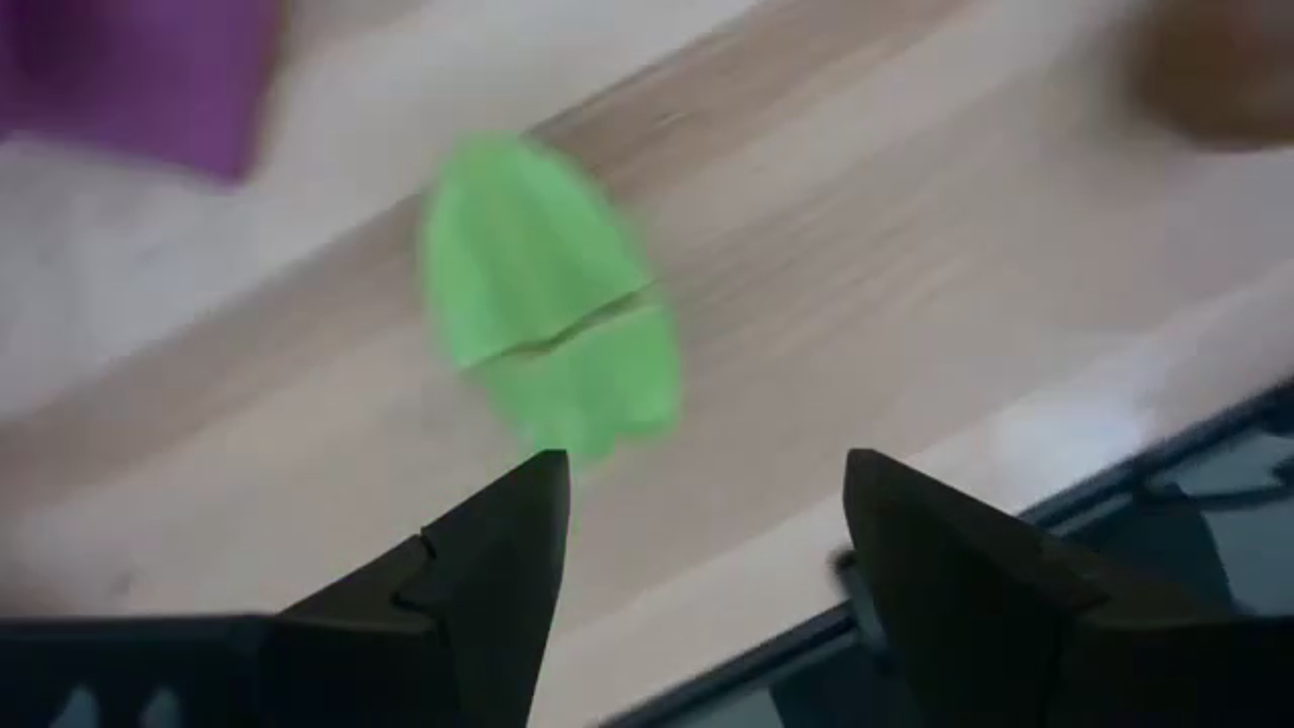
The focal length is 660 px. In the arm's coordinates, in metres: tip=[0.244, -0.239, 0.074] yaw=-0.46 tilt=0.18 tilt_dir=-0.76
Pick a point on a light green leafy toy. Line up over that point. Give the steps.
Light green leafy toy: at (555, 326)
Where the gripper would land: (672, 397)
Gap right in the picture: about -0.025 m
Gap up in the picture: about 0.016 m
Picture right, in the arm's axes = (cos(yaw), sin(yaw)) = (cos(-0.46), sin(-0.46)) = (0.896, -0.444)
Picture up, in the arm's axes = (-sin(yaw), cos(yaw)) = (0.444, 0.896)
Move = gap right * picture right + gap up * picture up = -0.025 * (0.896, -0.444) + 0.016 * (0.444, 0.896) = (-0.015, 0.025) m
Goal = tip + move = (0.244, -0.239) + (-0.015, 0.025) = (0.229, -0.214) m
Length of the move = sqrt((-0.015)^2 + 0.025^2) = 0.029 m
Lined up to begin with (within 0.02 m)? 0.029 >= 0.02, so no
